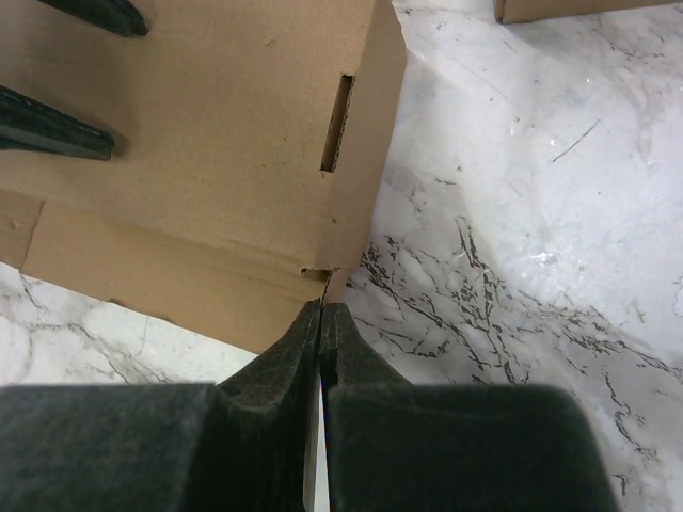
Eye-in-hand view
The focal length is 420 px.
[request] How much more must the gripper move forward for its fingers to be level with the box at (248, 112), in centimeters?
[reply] roughly 3.8 cm
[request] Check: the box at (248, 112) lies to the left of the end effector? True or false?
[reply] true
